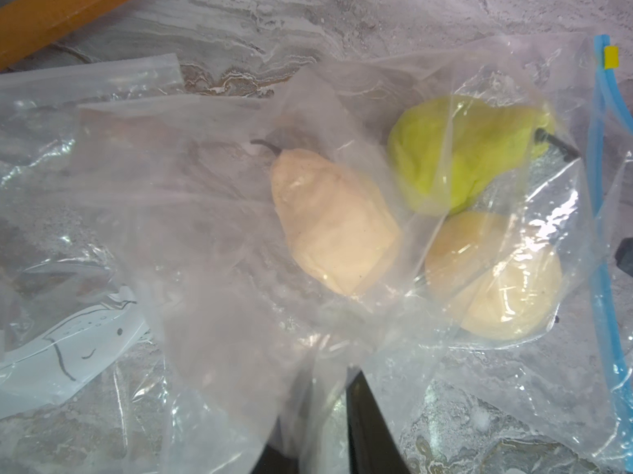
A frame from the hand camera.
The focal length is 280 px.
**To keep a tool well away from the fish drawing, on which side of the green pear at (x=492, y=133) should it wait, right or left in the image?**
right

**If a plan requires the fish drawing to be left of the gripper in the camera view, is that requirement met?**
yes

**Is a rightward sweep from the image centre the one that risks meeting the green pear?**
yes

**Viewed upside down, would the green pear look lower in the photo than the fish drawing?**
yes

